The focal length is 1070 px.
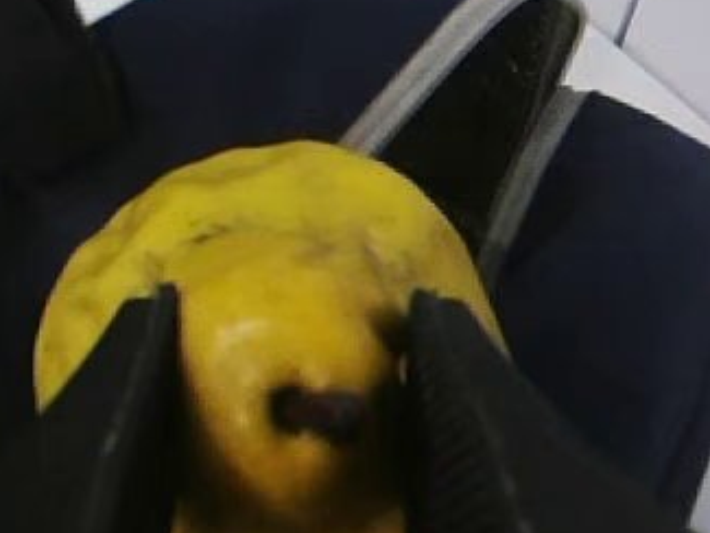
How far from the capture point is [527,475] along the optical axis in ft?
0.277

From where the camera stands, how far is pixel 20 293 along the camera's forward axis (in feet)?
0.574

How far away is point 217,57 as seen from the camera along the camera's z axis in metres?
0.190

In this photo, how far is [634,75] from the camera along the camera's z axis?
61.1 cm

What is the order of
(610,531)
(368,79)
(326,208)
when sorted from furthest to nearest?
1. (368,79)
2. (326,208)
3. (610,531)

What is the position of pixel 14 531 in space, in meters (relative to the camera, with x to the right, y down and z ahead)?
(-0.023, 0.018, 0.075)

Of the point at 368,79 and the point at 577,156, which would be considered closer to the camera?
the point at 368,79

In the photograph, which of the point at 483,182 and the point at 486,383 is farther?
the point at 483,182

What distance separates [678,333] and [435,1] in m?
0.083

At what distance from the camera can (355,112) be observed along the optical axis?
7.58 inches

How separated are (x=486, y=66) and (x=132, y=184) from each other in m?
0.092

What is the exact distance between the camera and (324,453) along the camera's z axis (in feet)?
0.345

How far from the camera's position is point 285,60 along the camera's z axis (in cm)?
19.3

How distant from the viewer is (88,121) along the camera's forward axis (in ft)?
0.592

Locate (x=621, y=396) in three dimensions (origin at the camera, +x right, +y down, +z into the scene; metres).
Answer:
(0.051, 0.024, 0.213)

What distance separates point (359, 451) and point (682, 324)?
133mm

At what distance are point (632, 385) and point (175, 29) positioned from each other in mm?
111

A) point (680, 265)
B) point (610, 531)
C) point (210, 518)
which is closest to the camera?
point (610, 531)

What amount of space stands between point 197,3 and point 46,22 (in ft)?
0.103

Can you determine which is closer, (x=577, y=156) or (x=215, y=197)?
(x=215, y=197)

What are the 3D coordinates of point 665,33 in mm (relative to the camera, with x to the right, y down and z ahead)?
(170, -128, 588)

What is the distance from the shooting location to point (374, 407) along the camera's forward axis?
107mm

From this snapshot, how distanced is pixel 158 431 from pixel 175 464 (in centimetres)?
1.1
